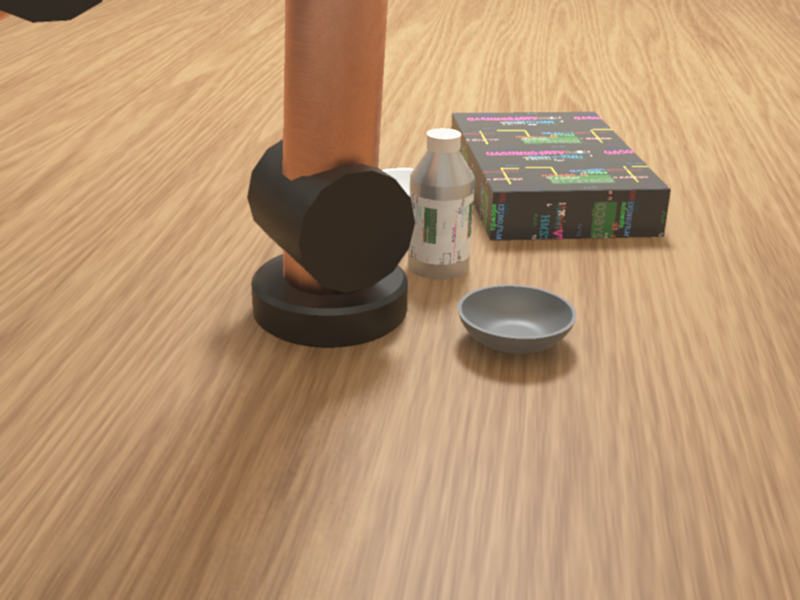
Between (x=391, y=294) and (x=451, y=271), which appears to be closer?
(x=391, y=294)

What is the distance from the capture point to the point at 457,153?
88.4 centimetres

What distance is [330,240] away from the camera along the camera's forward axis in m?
0.758

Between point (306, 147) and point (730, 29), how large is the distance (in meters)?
1.478

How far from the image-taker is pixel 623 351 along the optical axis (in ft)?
2.626

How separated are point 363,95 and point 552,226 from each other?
12.66 inches

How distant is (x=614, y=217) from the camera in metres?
0.999

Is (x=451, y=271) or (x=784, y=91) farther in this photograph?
(x=784, y=91)

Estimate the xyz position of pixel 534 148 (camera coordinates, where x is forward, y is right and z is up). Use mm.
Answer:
(1099, 147, 166)

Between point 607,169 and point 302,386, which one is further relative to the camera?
point 607,169

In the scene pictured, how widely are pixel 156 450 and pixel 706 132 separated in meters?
0.945

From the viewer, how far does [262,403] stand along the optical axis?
28.40 inches

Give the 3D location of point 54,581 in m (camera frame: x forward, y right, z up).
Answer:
(0.554, -0.191, -0.156)

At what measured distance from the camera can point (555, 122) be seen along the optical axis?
46.86 inches

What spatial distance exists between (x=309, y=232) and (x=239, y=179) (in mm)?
423

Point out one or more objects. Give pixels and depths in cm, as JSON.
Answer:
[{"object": "bottle", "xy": [441, 209], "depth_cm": 88.4}, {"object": "box", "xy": [558, 177], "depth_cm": 101.5}]

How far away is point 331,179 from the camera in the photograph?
2.438 feet

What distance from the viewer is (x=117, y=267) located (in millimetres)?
924
